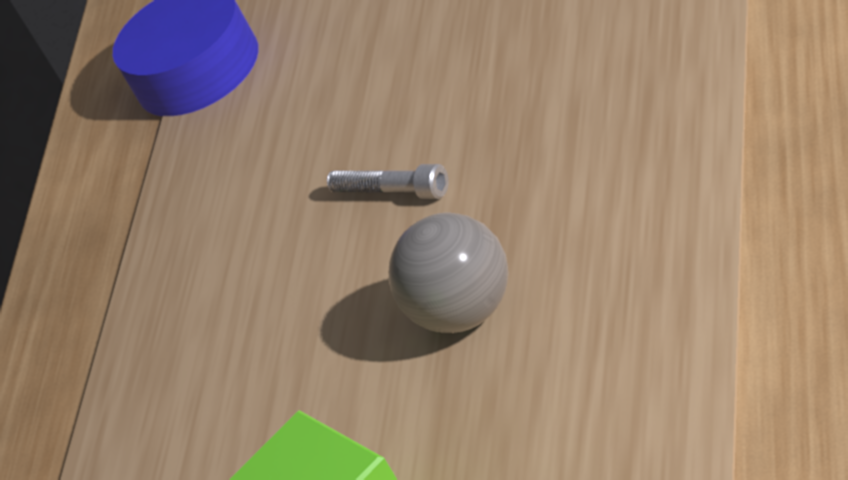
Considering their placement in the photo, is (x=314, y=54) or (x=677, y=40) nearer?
(x=677, y=40)

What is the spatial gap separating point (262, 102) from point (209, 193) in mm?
50

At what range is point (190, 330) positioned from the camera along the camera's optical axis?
88.4 centimetres

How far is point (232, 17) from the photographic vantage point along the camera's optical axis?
977 millimetres

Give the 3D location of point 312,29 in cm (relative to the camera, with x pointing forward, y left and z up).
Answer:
(99.1, 4.5, 8.4)

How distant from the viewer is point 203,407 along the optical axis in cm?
85.1

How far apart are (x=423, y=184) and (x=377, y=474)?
0.168m

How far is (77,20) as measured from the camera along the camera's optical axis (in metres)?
2.851

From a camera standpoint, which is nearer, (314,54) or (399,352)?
(399,352)

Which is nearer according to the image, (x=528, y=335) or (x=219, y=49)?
(x=528, y=335)

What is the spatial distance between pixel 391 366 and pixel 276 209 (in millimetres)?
111

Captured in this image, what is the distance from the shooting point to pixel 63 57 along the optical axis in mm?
2805

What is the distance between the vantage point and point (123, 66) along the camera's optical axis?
3.222 ft

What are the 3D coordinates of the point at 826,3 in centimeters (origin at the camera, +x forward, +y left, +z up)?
(88.1, -14.3, 8.4)

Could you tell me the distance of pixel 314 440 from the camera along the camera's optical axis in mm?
750

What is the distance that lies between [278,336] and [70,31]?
6.648 feet

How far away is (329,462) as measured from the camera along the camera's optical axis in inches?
29.15
